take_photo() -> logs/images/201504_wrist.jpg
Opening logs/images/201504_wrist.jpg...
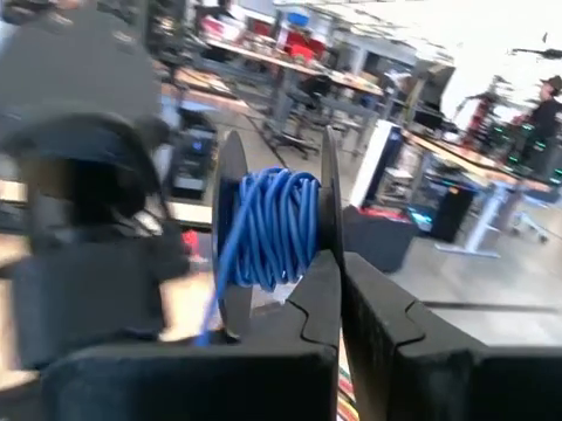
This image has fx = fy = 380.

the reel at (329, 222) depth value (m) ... 0.11
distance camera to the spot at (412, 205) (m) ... 3.45
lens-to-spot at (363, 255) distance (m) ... 2.42
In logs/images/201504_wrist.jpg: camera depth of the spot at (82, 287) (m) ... 0.16
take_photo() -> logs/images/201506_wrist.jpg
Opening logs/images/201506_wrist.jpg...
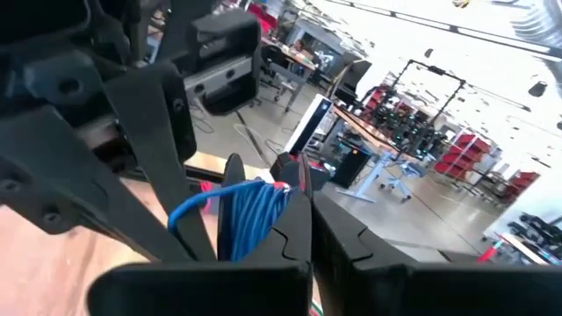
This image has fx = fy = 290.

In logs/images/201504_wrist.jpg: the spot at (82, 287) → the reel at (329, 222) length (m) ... 0.11
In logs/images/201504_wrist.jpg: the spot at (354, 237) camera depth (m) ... 2.32
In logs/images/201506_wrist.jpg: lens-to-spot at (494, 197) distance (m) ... 5.06
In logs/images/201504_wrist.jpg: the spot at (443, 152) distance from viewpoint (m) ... 3.11
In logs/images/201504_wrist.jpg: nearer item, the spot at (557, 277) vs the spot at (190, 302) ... spot at (190, 302)
